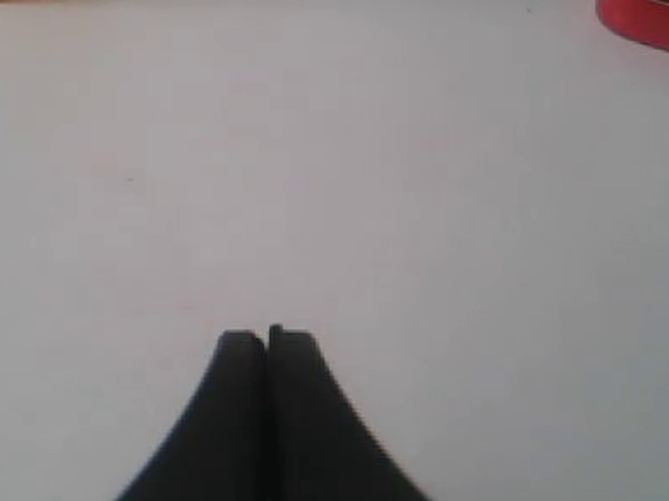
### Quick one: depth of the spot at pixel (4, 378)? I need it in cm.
Depth: 27.5 centimeters.

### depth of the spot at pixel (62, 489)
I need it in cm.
I'd say 24.9 centimeters.

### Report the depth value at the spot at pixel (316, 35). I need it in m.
0.420 meters, roughly.

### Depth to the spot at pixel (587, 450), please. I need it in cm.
Close to 26.8 centimeters.

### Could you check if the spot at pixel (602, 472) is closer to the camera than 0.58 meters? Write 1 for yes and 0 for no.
1

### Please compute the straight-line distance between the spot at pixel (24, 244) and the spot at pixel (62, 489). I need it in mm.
The distance is about 107 millimeters.

